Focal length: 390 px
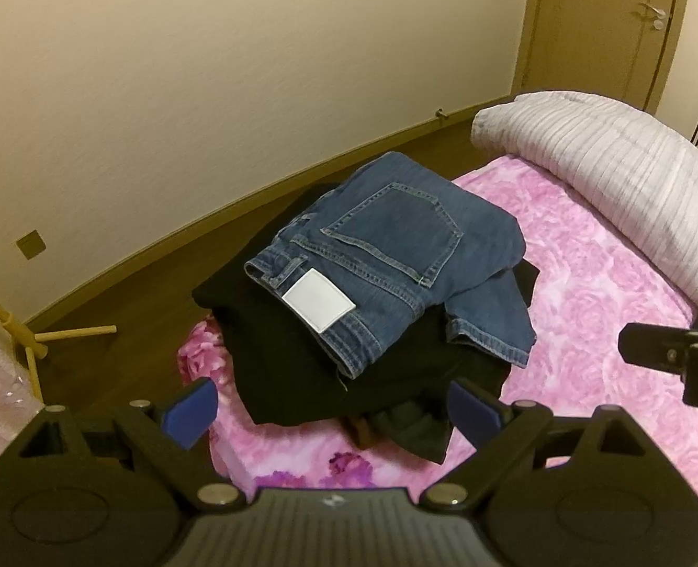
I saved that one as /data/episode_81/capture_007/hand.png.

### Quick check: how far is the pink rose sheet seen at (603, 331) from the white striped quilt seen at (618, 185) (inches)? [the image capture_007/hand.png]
roughly 13.3 inches

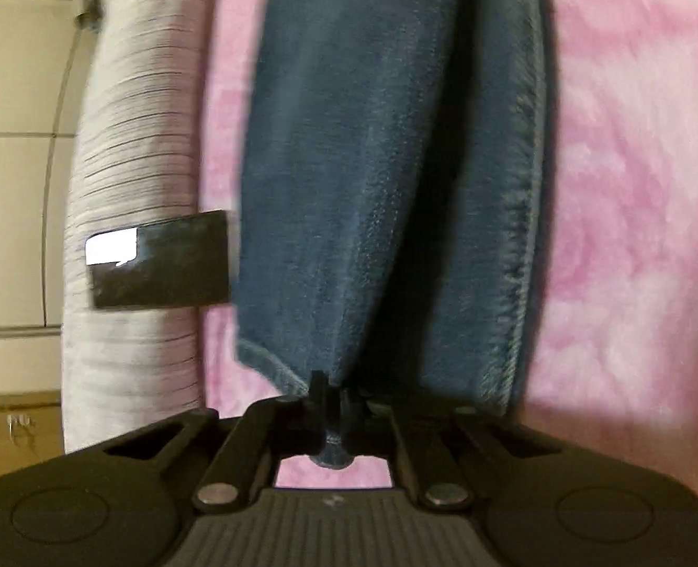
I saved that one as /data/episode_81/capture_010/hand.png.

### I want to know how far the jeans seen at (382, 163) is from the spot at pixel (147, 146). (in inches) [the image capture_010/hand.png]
They're about 10.1 inches apart.

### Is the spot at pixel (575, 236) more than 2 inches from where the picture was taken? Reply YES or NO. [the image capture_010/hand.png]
YES.

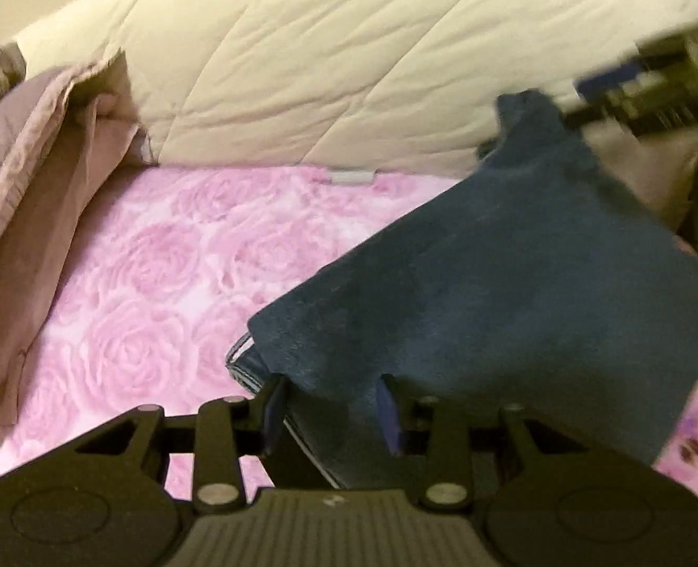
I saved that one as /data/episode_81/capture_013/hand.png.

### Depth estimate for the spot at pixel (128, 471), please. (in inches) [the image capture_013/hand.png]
2.4 inches or so.

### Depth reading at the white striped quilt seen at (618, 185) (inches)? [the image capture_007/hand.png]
Around 24.8 inches.

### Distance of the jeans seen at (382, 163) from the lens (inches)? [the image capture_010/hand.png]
Its depth is about 5.2 inches.

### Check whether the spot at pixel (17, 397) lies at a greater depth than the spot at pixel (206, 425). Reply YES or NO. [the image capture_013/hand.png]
YES.

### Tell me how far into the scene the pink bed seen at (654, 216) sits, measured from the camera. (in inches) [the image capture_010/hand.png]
Looks like 3.6 inches.

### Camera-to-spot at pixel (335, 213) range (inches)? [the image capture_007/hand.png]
The spot at pixel (335, 213) sits about 14.0 inches away.

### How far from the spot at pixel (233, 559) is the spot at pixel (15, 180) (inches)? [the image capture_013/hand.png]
About 14.8 inches, straight-line.

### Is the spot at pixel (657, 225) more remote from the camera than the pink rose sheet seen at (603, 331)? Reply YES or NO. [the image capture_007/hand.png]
YES.

